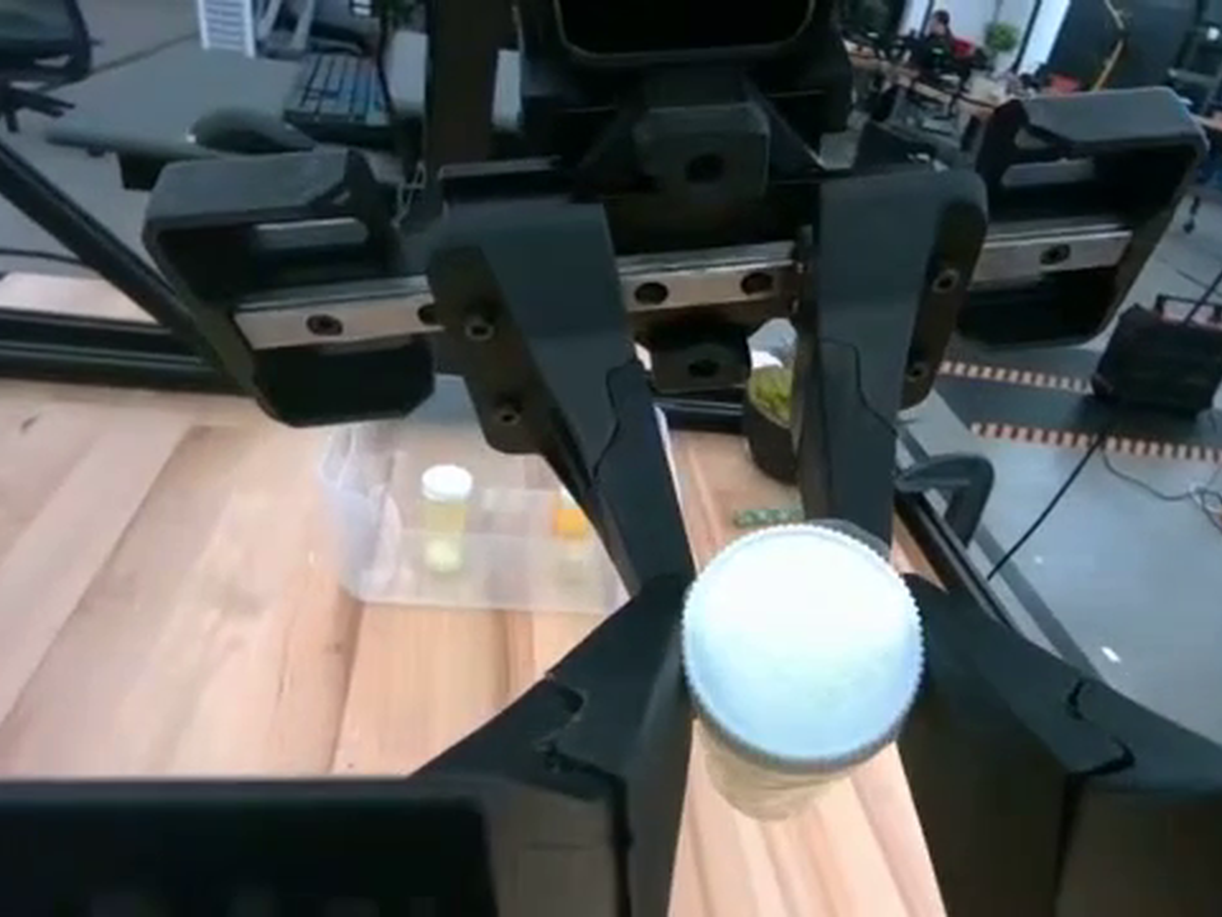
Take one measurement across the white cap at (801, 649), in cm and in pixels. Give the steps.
True size ~ 2.7 cm
Opposite edges: (801, 526), (801, 773)
Size in pixels = 773 - 526 = 247 px
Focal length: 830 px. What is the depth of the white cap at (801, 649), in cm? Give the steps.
Distance from the camera = focal length * true size / size in pixels = 830 * 2.7 / 247 = 9.1 cm
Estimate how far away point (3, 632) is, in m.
0.404
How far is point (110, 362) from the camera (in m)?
0.593
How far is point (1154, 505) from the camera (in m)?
2.822
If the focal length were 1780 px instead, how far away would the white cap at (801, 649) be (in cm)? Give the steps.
Distance from the camera = focal length * true size / size in pixels = 1780 * 2.7 / 247 = 19.5 cm
